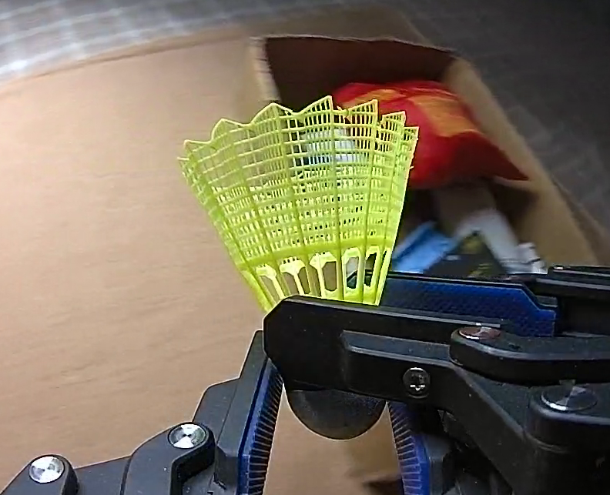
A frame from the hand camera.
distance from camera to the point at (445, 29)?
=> 514 mm
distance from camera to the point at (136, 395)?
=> 216 mm
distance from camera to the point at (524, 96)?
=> 487 mm
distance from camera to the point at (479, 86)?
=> 336 mm
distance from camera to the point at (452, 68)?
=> 351 mm
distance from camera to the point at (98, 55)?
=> 330 mm
